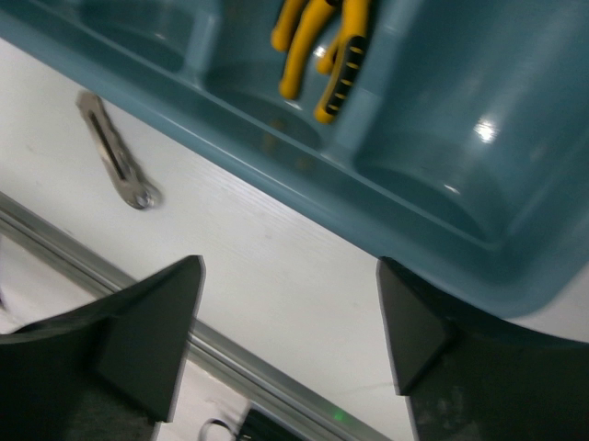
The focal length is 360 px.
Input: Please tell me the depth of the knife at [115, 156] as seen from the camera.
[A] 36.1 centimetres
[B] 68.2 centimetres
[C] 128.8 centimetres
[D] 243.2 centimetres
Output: [A] 36.1 centimetres
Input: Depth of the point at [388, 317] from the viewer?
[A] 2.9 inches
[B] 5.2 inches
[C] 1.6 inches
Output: [B] 5.2 inches
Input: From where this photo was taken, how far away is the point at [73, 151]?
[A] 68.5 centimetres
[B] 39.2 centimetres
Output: [B] 39.2 centimetres
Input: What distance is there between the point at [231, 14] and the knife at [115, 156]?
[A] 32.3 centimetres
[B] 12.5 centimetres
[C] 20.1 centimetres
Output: [C] 20.1 centimetres
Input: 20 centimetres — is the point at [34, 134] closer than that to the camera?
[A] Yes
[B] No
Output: [B] No
